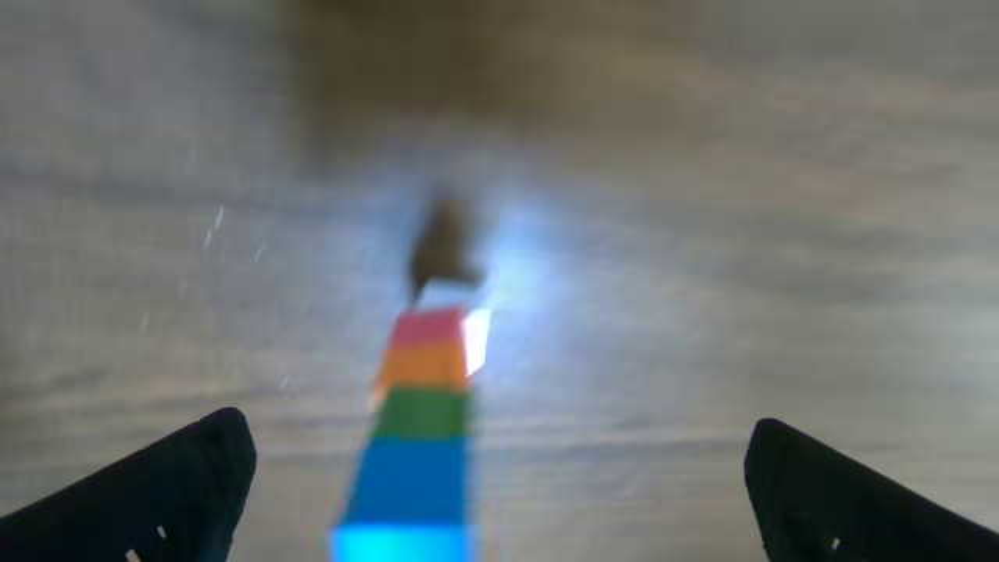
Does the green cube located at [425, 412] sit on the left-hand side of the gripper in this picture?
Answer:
yes
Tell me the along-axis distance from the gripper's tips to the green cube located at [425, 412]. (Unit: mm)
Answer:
around 32 mm
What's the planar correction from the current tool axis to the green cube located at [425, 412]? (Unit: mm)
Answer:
left: 20 mm, then down: 22 mm
